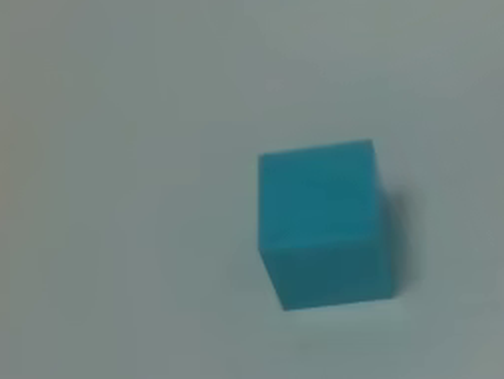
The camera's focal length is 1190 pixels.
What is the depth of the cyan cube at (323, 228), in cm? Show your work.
Real span ~ 5.4 cm
Edges: (313, 148), (334, 304)
Span in the image = sqrt((334 - 313)**2 + (304 - 148)**2) = 157 px
Distance = focal length * real span / span in the image = 1190 * 5.4 / 157 = 40.9 cm
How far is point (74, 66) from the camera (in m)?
0.514
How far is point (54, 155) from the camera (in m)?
0.483
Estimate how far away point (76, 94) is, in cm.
50.3
